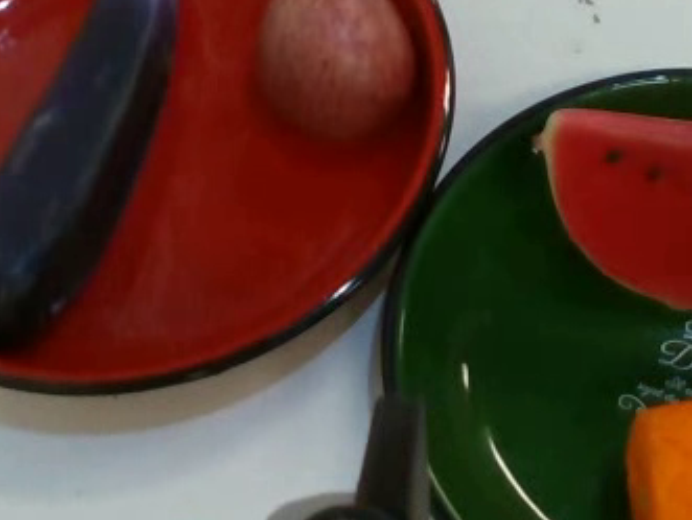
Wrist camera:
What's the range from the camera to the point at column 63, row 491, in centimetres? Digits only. 46
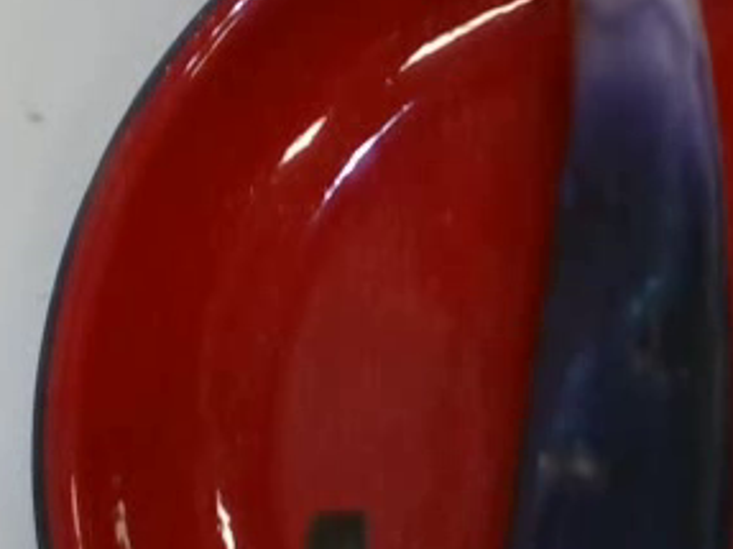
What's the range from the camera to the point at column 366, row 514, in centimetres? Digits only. 29
